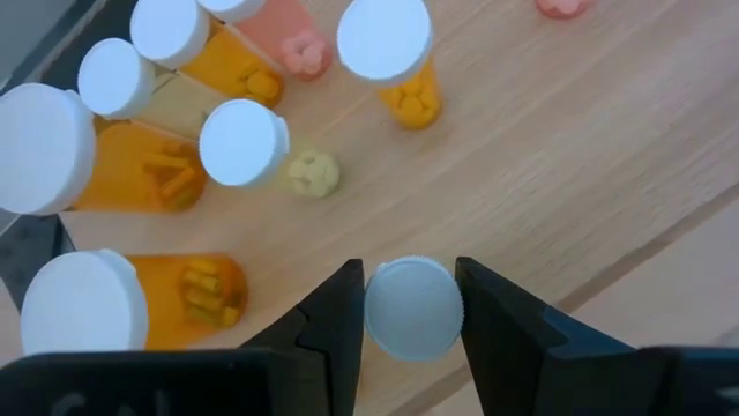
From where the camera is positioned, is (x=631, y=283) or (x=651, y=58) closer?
(x=651, y=58)

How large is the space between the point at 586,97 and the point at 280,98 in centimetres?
13.1

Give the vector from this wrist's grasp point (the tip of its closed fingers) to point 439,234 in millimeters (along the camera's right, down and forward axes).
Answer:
(17, -10, 44)

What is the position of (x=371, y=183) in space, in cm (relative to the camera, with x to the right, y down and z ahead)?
(-0.1, -1.2, 16.2)

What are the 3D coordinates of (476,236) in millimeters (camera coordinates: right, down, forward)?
(41, 10, 150)

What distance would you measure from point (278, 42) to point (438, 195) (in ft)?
0.289

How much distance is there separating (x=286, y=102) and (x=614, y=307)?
0.608 ft

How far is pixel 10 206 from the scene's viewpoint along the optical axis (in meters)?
0.123

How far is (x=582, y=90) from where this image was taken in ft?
0.471

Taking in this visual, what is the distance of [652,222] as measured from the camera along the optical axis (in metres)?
0.136

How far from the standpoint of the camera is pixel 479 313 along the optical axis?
0.084 metres

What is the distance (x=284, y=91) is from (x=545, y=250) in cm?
13.4

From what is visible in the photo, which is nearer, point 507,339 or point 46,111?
point 507,339

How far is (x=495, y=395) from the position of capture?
7.7cm

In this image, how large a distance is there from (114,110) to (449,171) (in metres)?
0.122

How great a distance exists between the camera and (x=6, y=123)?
12.7cm

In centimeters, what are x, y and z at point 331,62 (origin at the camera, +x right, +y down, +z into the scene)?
(-1.9, -6.8, 17.2)

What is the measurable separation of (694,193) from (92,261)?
20.3cm

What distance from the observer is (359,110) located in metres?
0.166

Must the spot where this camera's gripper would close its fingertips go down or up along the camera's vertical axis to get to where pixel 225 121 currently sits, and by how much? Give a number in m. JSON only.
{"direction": "up", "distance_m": 0.046}

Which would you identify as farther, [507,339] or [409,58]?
[409,58]

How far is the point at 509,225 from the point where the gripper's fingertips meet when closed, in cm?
5.9

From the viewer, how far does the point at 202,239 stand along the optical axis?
183 mm

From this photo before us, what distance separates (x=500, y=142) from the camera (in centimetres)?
15.0

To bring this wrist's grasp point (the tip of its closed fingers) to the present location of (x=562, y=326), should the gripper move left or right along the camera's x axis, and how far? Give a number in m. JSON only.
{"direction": "right", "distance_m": 0.023}

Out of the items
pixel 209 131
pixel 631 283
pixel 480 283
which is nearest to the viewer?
pixel 480 283

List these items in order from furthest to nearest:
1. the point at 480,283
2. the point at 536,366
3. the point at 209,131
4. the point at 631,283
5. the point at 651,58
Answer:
1. the point at 631,283
2. the point at 651,58
3. the point at 209,131
4. the point at 480,283
5. the point at 536,366
